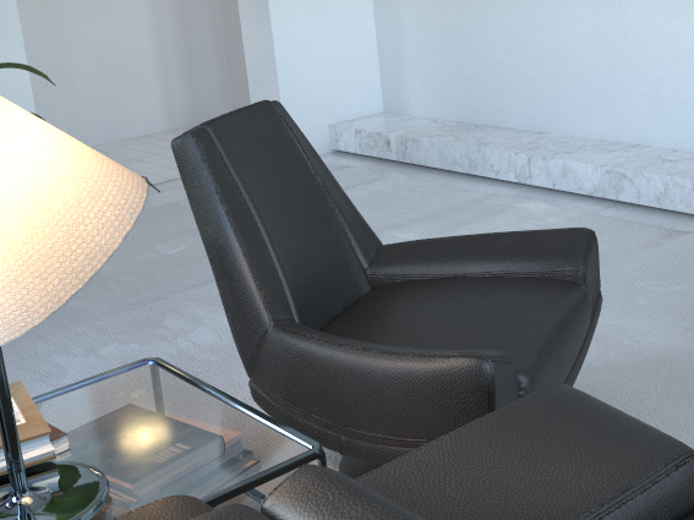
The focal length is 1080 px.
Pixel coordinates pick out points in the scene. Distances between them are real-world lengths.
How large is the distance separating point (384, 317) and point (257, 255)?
0.32 metres

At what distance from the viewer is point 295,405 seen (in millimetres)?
2180

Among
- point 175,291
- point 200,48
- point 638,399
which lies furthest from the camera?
point 200,48

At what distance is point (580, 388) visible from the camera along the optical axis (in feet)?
8.99

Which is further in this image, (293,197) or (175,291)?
(175,291)

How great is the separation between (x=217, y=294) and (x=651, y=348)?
1.53 meters

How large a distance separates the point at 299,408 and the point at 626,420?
720 mm

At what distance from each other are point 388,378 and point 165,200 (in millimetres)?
3398

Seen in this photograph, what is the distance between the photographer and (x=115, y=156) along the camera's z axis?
6404 millimetres

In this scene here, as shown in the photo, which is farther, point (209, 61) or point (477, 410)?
point (209, 61)

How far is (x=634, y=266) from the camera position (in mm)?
3582

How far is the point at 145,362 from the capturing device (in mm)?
2171

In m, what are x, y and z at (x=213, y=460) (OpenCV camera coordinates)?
(-0.21, 0.31, 1.75)

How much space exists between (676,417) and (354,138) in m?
3.38

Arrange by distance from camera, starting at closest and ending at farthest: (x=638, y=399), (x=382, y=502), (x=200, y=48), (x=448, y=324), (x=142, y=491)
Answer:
(x=382, y=502) → (x=142, y=491) → (x=448, y=324) → (x=638, y=399) → (x=200, y=48)

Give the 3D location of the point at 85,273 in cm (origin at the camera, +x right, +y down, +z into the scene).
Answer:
(-34, 2, 145)

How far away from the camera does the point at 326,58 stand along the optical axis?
5754mm

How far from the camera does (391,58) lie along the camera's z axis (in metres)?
5.87

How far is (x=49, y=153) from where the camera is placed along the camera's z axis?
4.82 feet

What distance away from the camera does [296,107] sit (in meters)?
5.70

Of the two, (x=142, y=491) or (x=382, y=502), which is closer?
(x=382, y=502)

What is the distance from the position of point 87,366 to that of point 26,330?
6.12 ft

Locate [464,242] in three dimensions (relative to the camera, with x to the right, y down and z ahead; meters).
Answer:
(0.29, -0.04, 2.64)
